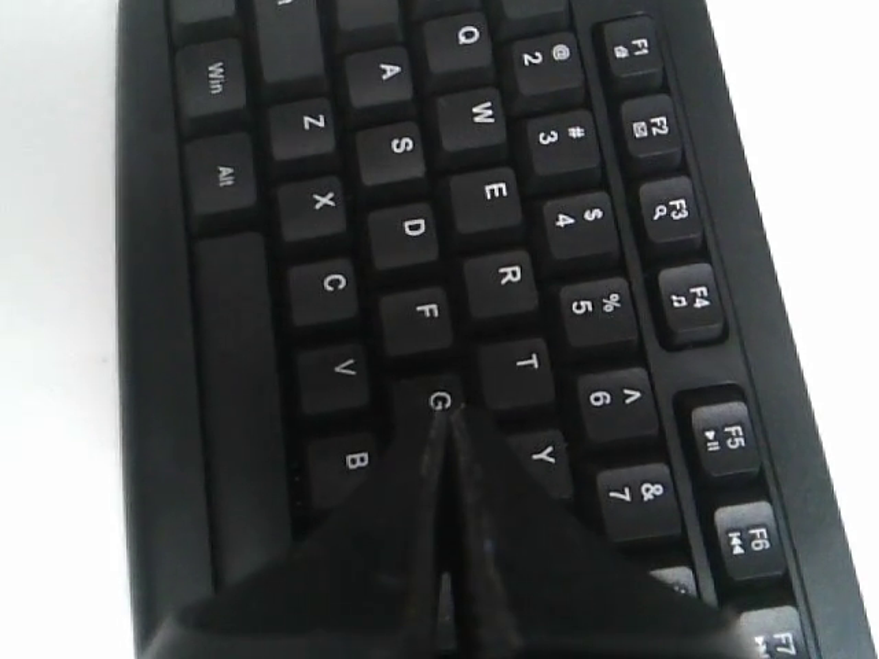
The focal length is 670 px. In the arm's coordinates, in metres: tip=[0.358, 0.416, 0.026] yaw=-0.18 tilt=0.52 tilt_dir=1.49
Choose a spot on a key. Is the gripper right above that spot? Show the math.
Key: at (636, 494)
Spot straight below the gripper: (449, 481)
Error right in the picture ≈ 0.036 m
Error up in the picture ≈ -0.002 m
Picture right, in the arm's axes = (cos(yaw), sin(yaw)) = (cos(-0.18), sin(-0.18)) = (0.984, -0.179)
Picture up, in the arm's axes = (-sin(yaw), cos(yaw)) = (0.179, 0.984)
Move = error right × picture right + error up × picture up = 0.036 × (0.984, -0.179) + (-0.002) × (0.179, 0.984) = (0.035, -0.008) m
New position = tip + move = (0.358, 0.416) + (0.035, -0.008) = (0.393, 0.408) m
Distance to move = √(0.035² + (-0.008)²) = 0.036 m
Lined up (within 0.02 m)? 0.036 ≥ 0.02, so no
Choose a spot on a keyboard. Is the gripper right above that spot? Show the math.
Keyboard: at (477, 202)
Spot straight below the gripper: (449, 481)
Error right in the picture ≈ 0.005 m
Error up in the picture ≈ 0.059 m
Picture right, in the arm's axes = (cos(yaw), sin(yaw)) = (cos(-0.18), sin(-0.18)) = (0.984, -0.179)
Picture up, in the arm's axes = (-sin(yaw), cos(yaw)) = (0.179, 0.984)
Move = error right × picture right + error up × picture up = 0.005 × (0.984, -0.179) + 0.059 × (0.179, 0.984) = (0.015, 0.057) m
New position = tip + move = (0.358, 0.416) + (0.015, 0.057) = (0.373, 0.473) m
Distance to move = √(0.015² + 0.057²) = 0.059 m
Lined up (within 0.02 m)? 0.059 ≥ 0.02, so no
